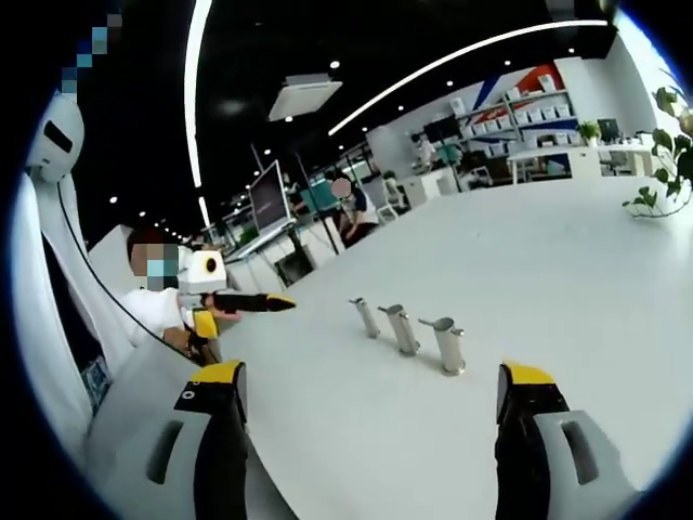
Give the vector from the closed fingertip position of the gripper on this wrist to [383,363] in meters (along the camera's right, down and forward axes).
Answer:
(0.024, 0.058, 0.134)

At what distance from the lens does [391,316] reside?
0.786 feet

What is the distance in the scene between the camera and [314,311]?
46.8cm

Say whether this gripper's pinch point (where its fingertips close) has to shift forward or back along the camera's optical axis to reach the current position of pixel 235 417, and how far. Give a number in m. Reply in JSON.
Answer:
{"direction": "back", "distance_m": 0.061}

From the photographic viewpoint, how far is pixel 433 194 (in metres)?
3.457

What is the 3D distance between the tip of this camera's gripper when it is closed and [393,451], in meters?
0.103

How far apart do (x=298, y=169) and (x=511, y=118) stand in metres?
4.686

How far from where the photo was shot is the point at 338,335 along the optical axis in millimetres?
353

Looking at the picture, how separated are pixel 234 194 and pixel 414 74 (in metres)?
4.520

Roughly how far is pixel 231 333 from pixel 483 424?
597 millimetres

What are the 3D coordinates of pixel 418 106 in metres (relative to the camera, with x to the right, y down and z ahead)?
(1.405, -3.855, 4.510)

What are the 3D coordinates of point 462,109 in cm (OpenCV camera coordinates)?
(238.4, -361.7, 407.6)

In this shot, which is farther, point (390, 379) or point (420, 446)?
point (390, 379)

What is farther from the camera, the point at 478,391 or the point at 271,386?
the point at 271,386

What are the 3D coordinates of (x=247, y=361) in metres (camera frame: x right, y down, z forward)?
(-0.217, 0.185, 0.372)

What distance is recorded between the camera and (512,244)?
0.385 meters

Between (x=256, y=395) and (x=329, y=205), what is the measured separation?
1.928m

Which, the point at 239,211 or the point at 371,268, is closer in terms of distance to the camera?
the point at 371,268

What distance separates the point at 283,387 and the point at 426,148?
15.401 feet

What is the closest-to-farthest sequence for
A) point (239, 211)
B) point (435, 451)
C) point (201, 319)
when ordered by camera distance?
point (435, 451) < point (201, 319) < point (239, 211)

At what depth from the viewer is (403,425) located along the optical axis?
17.0cm

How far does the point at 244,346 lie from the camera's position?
17.10 inches

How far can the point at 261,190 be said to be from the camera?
0.908 meters

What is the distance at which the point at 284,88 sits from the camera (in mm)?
2087

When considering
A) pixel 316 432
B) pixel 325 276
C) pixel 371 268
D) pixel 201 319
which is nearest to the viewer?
pixel 316 432

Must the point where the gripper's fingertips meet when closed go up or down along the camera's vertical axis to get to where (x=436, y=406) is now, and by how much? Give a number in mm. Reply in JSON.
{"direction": "down", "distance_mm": 70}

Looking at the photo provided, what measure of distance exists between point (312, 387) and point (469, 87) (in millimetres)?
6107
